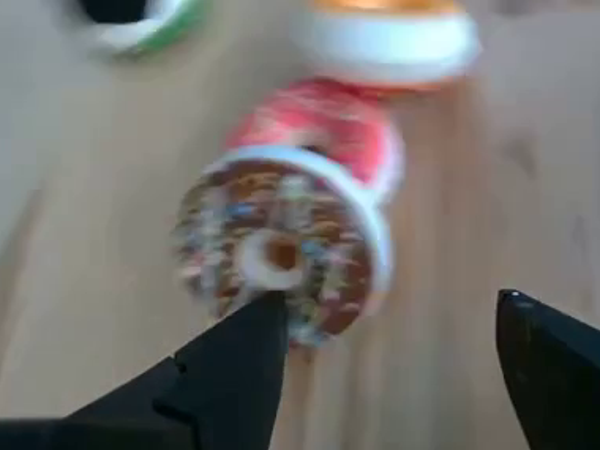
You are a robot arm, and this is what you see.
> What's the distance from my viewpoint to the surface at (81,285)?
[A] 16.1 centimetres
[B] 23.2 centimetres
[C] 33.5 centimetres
A
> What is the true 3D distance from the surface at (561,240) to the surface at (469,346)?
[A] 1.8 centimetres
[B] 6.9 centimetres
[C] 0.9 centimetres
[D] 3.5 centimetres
D
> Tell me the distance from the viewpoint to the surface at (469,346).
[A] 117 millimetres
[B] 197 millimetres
A
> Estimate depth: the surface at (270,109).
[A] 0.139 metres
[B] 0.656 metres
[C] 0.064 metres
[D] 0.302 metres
A
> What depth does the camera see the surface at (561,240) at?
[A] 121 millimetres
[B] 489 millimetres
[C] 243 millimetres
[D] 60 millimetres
A
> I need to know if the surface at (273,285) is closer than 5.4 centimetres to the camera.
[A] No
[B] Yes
A
